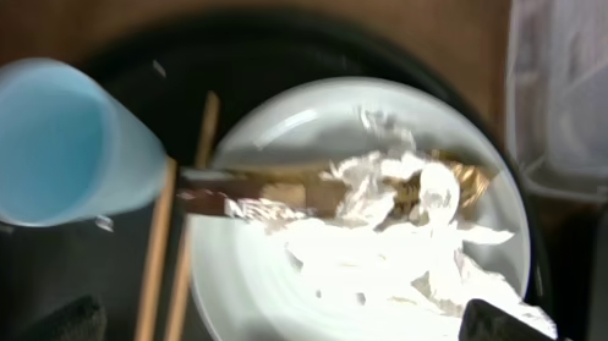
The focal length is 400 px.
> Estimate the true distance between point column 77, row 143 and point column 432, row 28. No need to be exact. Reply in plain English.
The straight-line distance between point column 77, row 143 and point column 432, row 28 is 243 mm.
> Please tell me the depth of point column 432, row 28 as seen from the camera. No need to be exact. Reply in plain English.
In camera coordinates, point column 432, row 28 has a depth of 267 mm.
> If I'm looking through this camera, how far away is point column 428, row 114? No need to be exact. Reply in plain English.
Point column 428, row 114 appears at a camera distance of 240 mm.
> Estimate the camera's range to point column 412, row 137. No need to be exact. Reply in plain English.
From the viewpoint of this photo, point column 412, row 137 is 251 mm away.
